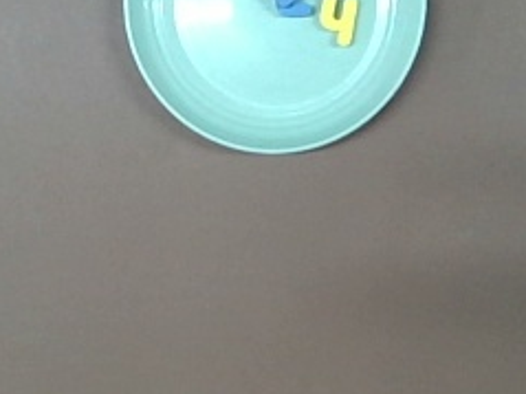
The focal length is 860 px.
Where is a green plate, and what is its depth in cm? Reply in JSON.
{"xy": [263, 80], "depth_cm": 58.7}
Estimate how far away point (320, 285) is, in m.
0.609
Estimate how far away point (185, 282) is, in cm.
61.5
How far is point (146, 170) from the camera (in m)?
0.607
